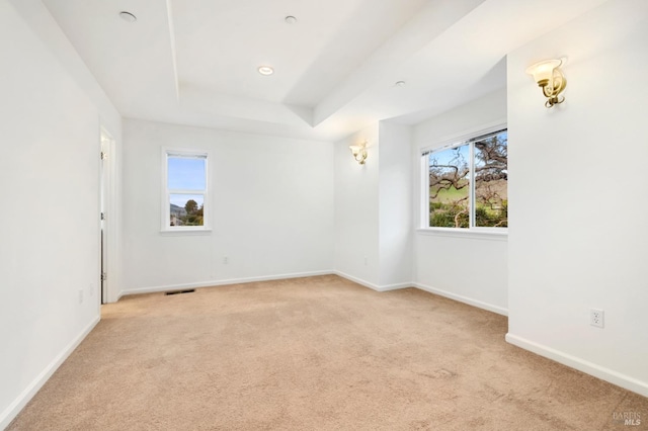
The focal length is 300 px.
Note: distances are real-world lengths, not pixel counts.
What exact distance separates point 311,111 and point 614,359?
4173 millimetres

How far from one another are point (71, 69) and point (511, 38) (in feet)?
11.3

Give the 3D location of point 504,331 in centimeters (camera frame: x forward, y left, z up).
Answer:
(280, -169, -108)

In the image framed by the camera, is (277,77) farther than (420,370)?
Yes

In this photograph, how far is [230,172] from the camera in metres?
4.81

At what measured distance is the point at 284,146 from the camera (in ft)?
17.0

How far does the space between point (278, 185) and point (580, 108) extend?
401 centimetres

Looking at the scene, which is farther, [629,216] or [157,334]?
[157,334]

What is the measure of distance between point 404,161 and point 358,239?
1.40 meters

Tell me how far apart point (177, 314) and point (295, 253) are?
2258 mm

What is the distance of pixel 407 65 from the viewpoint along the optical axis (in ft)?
8.71

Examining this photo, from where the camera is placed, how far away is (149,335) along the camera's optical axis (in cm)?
277

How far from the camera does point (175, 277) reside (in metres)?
4.45

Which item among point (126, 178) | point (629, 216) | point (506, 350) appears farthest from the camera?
point (126, 178)

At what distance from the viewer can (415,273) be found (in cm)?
452

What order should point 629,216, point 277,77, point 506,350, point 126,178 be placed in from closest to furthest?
point 629,216 → point 506,350 → point 277,77 → point 126,178

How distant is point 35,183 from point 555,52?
3.68m

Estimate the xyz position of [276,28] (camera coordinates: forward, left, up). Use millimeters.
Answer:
(2633, 414, 1644)

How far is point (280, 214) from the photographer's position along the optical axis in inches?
203

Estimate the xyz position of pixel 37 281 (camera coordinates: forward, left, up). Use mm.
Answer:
(1933, 1847, -428)

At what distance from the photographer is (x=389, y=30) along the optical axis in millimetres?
2645

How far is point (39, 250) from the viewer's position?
196 cm

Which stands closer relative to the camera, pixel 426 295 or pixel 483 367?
pixel 483 367
